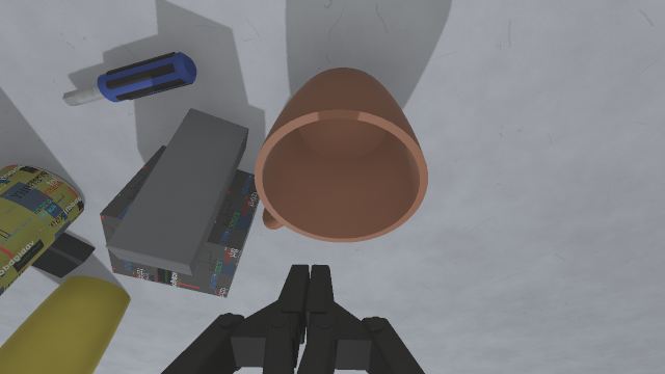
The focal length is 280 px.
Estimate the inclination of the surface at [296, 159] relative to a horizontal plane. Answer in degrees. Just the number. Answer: 82
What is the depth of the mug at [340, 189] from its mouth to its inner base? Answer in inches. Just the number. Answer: 2.8
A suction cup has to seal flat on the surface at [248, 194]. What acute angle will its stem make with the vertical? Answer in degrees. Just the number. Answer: 90
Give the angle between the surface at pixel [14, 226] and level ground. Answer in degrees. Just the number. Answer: 90
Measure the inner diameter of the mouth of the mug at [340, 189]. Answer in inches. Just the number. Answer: 3.1
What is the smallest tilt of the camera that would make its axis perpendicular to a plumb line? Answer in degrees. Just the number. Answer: 49
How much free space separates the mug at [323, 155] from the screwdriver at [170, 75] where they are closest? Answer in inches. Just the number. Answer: 2.4
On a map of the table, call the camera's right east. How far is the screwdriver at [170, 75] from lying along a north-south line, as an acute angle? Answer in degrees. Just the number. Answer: 73
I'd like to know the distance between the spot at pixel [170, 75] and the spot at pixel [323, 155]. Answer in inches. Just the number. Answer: 4.4
